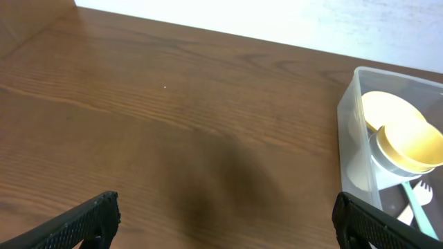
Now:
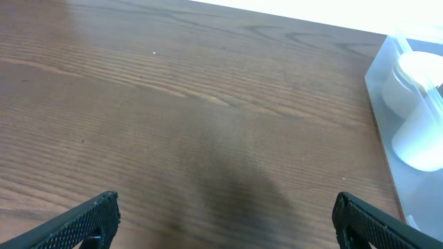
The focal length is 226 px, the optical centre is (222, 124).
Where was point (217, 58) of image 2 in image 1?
[217, 91]
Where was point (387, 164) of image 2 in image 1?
[342, 185]
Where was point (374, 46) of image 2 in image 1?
[352, 73]
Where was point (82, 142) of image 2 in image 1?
[117, 170]
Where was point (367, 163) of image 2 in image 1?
[326, 184]
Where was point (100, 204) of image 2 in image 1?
on the gripper
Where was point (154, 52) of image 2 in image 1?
[164, 87]
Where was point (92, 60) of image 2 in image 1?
[116, 96]
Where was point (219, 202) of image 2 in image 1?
[217, 216]
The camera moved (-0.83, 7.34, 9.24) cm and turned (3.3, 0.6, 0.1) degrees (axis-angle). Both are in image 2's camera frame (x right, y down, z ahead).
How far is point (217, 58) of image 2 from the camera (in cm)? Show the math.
Same point in image 1: (217, 91)
Lens distortion: small
Corrected for the turn = (217, 91) rotated by (-3.3, -0.6, -0.1) degrees = (215, 104)
Parallax in y = 104 - 58 = 46 px
Pixels from centre = 104 - 124 = -20 px
Depth = (focal length × move down - pixels from centre × move ahead) / parallax = (226 × 7.34 - (-20) × 9.24) / 46 = (1658.84 - (-184.8)) / 46 = 1843.64 / 46 = 40.1 cm
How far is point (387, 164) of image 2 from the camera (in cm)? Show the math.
Same point in image 1: (342, 185)
Lens distortion: small
Corrected for the turn = (342, 185) rotated by (-3.3, -0.6, -0.1) degrees = (341, 199)
Parallax in x = 341 - 387 = -46 px
Pixels from centre = 341 - 222 = 119 px
Depth = (focal length × move right - pixels from centre × move ahead) / parallax = (226 × (-0.83) - 119 × 9.24) / (-46) = (-187.58 - 1099.56) / (-46) = -1287.14 / (-46) = 28.0 cm
